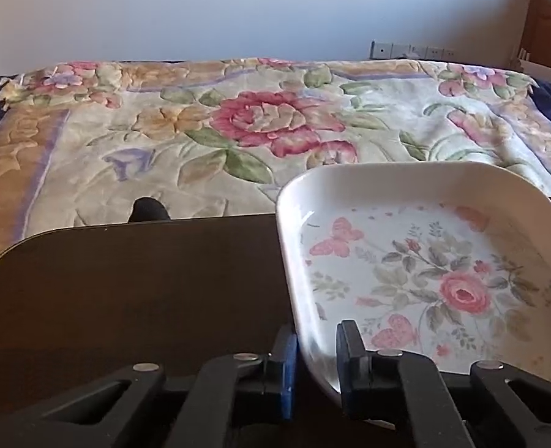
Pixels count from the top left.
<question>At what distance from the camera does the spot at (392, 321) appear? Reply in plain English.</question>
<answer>Looks like 17.7 cm.</answer>
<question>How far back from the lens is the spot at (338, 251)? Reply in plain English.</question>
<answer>Maybe 20.6 cm.</answer>
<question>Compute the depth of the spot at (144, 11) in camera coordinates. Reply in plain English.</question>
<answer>Its depth is about 164.9 cm.</answer>
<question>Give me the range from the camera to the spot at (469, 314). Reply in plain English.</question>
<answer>The spot at (469, 314) sits about 18.0 cm away.</answer>
